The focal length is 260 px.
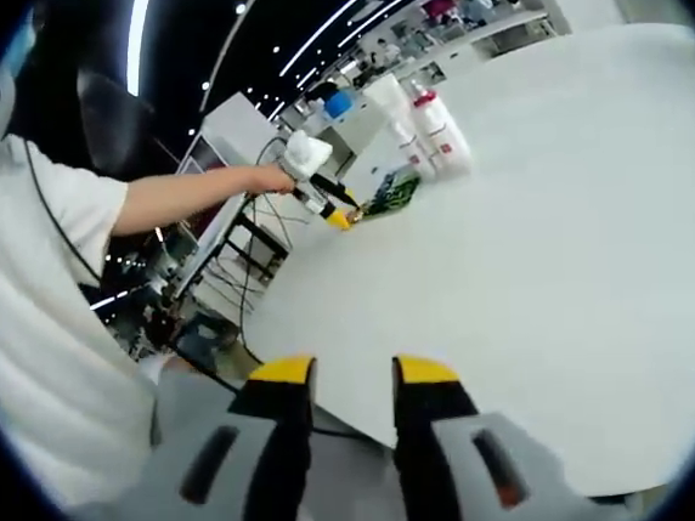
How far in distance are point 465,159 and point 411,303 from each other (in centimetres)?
23.8

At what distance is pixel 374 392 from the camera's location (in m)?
0.23

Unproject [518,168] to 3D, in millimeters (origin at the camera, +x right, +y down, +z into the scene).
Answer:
(228, -120, 268)

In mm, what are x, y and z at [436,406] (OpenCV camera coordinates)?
(29, 48, 70)

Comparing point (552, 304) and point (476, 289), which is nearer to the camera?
point (552, 304)

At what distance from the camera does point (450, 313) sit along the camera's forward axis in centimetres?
22.7

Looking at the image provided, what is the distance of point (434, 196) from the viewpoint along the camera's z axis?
367 mm

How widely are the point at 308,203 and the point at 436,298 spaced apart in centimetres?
30.8

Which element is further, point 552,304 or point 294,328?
point 294,328

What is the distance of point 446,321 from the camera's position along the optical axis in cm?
22.5

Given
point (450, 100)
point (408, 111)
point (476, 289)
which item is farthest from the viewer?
point (450, 100)

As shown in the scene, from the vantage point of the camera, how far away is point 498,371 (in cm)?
15.8

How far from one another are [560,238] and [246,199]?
0.68 m

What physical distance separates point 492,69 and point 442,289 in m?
0.83

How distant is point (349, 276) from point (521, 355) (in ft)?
0.91

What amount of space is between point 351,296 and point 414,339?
13.4 centimetres

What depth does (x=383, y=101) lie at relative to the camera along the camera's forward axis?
13.37 inches

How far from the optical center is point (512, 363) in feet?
0.50

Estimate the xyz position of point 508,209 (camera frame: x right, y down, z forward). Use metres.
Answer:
(0.184, -0.056, 0.246)

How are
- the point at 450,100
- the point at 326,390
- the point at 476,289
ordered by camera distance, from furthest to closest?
the point at 450,100
the point at 326,390
the point at 476,289

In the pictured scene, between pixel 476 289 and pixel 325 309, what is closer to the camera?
pixel 476 289

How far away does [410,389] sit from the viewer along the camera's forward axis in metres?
0.08

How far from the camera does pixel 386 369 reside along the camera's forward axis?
0.23m
